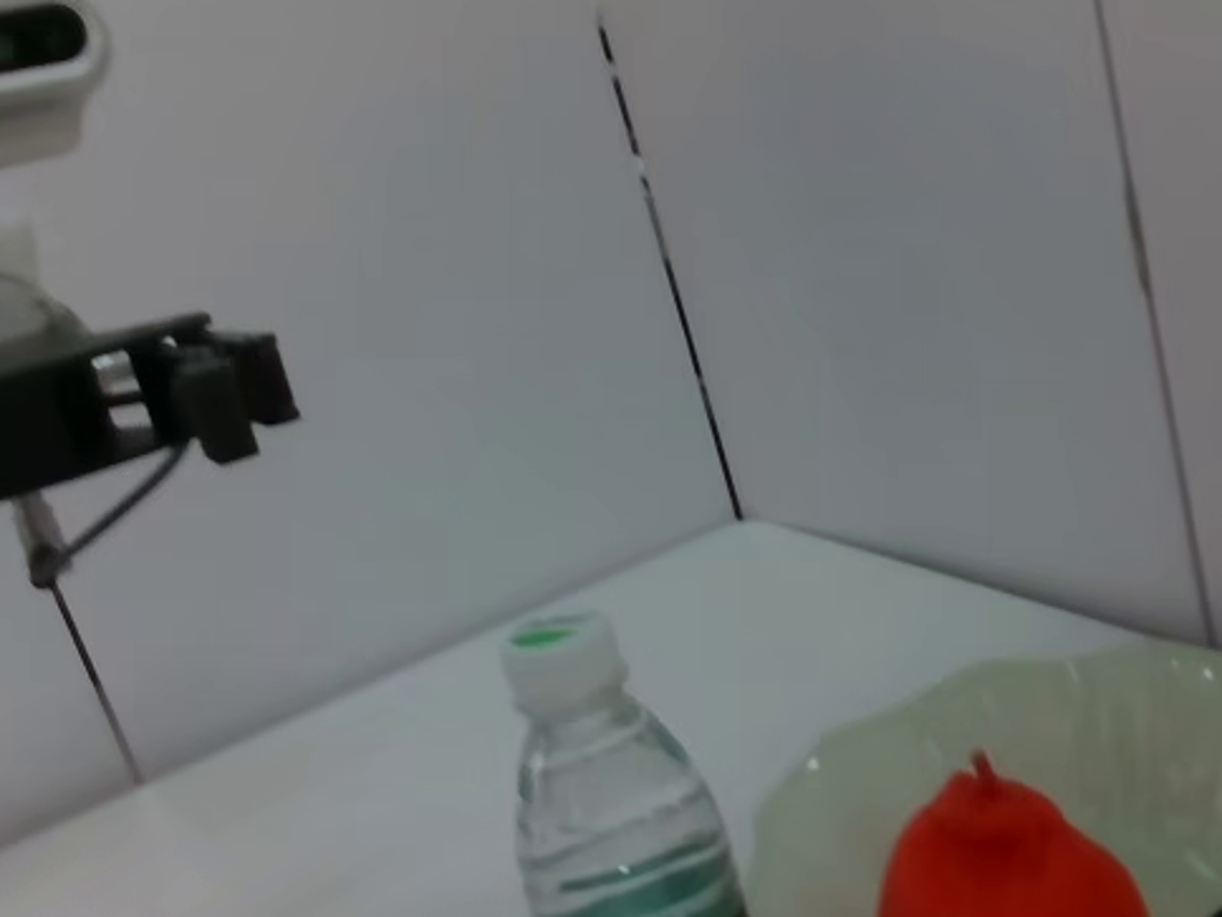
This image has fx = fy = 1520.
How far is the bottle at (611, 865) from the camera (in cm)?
42.6
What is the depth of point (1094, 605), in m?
0.76
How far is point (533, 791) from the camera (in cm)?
43.2
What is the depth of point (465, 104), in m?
0.90
